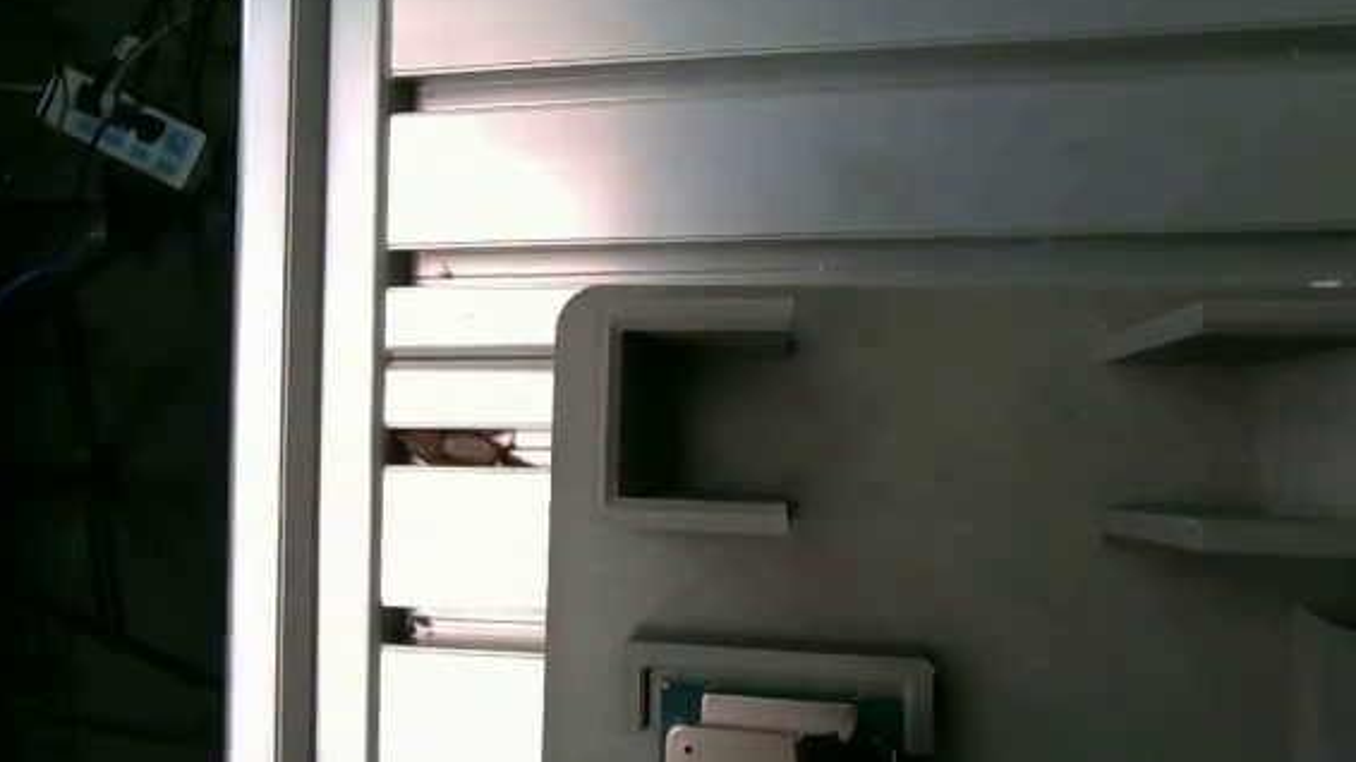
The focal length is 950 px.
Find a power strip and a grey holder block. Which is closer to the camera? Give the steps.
Power strip: at (171, 152), depth ≈ 114.6 cm
Grey holder block: at (1246, 331), depth ≈ 14.1 cm
Depths: 14.1 < 114.6
Closer to the camera: grey holder block
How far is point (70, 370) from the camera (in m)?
1.200
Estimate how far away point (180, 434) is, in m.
1.145
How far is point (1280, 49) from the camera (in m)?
0.168
